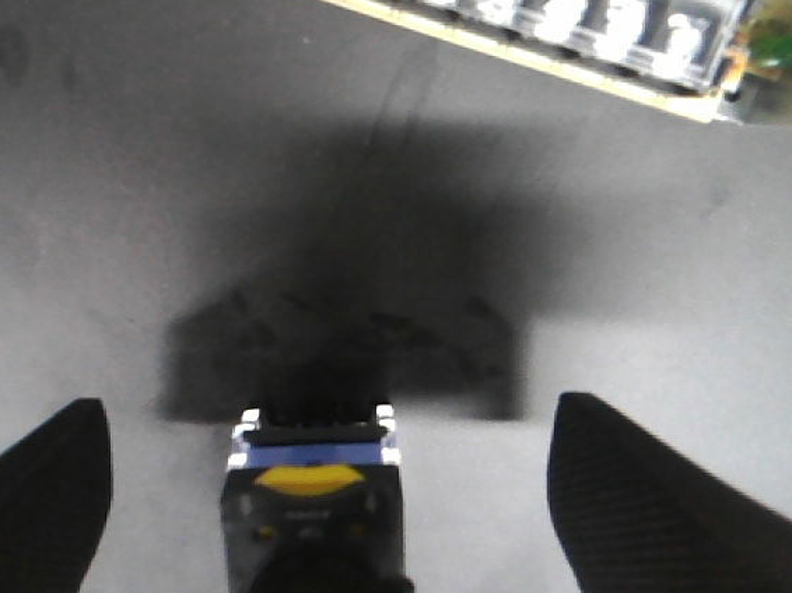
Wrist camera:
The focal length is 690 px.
Q1. The yellow-capped switch at pixel (295, 481): how do the jaws need to move on all three axes to get there in cm? A rough figure will do. Leave out the unit. Count right and up and forward as positive.
A1. (-1, +0, -1)

